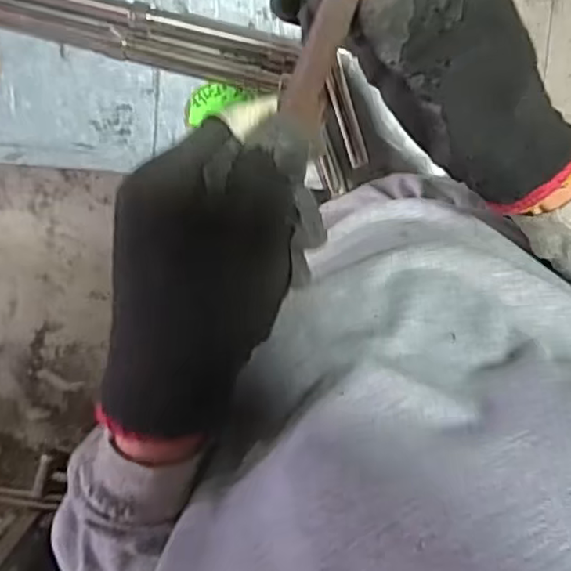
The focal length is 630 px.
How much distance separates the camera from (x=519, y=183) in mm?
304

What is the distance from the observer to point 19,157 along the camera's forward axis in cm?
58.8

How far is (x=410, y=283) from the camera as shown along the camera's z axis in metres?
0.341

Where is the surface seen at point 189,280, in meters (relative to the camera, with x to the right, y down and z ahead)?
(-0.037, -0.005, 0.289)

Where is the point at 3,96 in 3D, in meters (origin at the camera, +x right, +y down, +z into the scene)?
(-0.227, -0.164, 0.565)

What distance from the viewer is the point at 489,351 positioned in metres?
0.304

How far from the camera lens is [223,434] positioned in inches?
13.47

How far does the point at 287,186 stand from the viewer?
281 millimetres

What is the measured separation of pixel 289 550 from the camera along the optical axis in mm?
254

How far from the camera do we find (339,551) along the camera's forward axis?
0.236m

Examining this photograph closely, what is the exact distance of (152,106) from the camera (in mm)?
554

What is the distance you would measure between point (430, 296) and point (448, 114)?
4.02 inches

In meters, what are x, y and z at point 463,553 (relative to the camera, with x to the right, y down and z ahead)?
(0.060, 0.084, 0.210)
